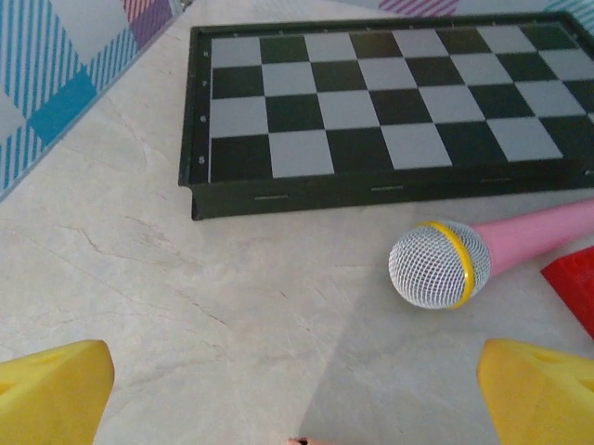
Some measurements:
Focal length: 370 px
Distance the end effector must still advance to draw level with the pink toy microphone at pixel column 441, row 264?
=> 9.6 cm
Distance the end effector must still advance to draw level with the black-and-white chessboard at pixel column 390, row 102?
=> 21.7 cm
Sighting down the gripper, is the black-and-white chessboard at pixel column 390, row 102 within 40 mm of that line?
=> No
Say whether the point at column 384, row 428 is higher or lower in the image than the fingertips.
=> Lower
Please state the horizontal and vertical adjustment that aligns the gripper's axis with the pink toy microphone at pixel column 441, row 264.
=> Right 7.9 cm, then down 3.2 cm
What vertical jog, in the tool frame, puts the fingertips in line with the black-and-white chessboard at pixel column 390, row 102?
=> Up 3.5 cm
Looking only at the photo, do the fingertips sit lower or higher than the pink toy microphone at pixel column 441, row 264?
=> Lower
